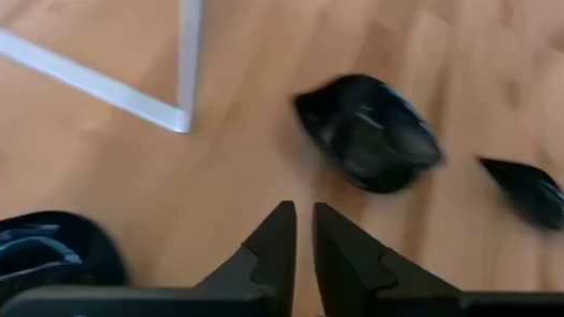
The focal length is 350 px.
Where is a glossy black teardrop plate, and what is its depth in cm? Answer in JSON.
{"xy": [366, 129], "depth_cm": 23.5}
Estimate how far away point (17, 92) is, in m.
0.212
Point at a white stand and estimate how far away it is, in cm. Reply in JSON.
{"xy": [170, 116], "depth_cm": 23.0}
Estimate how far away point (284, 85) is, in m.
0.264
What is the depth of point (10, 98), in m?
0.209
